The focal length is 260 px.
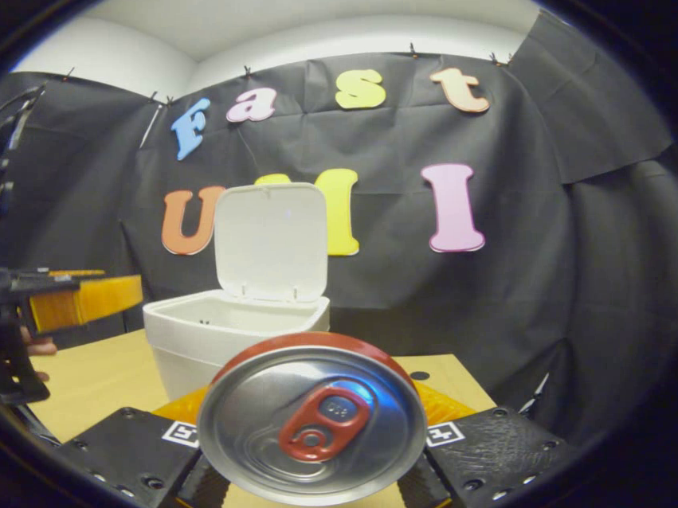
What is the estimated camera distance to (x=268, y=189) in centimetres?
38.2

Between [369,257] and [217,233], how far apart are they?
1.471ft

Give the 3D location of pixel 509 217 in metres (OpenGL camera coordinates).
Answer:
(0.518, 0.123, -0.631)

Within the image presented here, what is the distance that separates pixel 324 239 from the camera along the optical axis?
0.38 metres

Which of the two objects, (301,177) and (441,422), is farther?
(301,177)

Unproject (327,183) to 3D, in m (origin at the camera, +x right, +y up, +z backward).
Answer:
(-0.032, 0.254, -0.775)

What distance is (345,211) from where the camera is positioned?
0.76 metres

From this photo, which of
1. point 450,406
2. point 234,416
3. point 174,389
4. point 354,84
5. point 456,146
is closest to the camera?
point 234,416

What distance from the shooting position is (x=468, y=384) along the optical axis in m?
0.51

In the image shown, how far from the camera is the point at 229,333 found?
0.20 metres

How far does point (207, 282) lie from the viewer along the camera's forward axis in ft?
2.70

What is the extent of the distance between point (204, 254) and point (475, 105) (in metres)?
1.16

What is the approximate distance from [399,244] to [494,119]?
2.018 ft

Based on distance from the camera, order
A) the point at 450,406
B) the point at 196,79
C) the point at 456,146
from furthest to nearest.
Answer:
the point at 196,79 > the point at 456,146 > the point at 450,406

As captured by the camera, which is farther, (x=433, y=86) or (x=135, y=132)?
(x=135, y=132)

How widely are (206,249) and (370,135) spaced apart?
735mm

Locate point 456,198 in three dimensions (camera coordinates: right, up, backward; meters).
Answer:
(0.348, 0.182, -0.670)

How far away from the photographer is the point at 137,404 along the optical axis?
30.8 cm

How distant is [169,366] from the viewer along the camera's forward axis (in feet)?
0.70

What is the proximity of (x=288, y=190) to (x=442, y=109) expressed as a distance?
27.92 inches

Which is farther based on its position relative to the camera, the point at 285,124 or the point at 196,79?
the point at 196,79

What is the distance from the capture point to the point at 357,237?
2.442 ft

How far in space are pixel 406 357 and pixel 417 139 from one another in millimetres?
789
